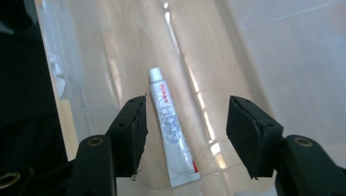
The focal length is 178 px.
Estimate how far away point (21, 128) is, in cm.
20.7
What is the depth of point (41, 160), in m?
0.20
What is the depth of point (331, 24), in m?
0.24
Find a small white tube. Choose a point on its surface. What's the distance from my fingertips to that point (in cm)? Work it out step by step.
Where the fingertips would meet: pixel (186, 108), depth ~ 11.2 cm
Small white tube: pixel (171, 135), depth ~ 19.5 cm
Ahead = object depth - fingertip depth = 19.5 - 11.2 = 8.3 cm
Right of the fingertips ~ -1.0 cm
Down from the fingertips ~ 3.4 cm
Distance = sqrt(ahead**2 + right**2 + down**2) = sqrt(8.3**2 + (-1.0)**2 + 3.4**2) = 9.0 cm
